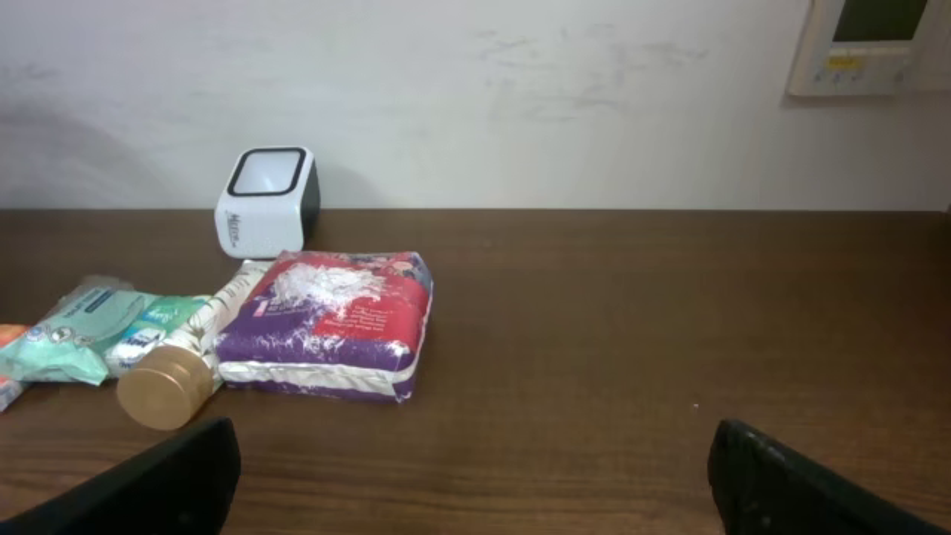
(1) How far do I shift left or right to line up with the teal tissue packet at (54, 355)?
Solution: 11.5 inches to the left
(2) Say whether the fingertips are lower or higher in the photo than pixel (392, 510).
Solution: higher
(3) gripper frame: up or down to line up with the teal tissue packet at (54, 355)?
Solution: down
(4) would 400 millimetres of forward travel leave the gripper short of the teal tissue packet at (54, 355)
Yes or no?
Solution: no
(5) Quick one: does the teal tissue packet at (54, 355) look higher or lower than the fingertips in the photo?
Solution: higher
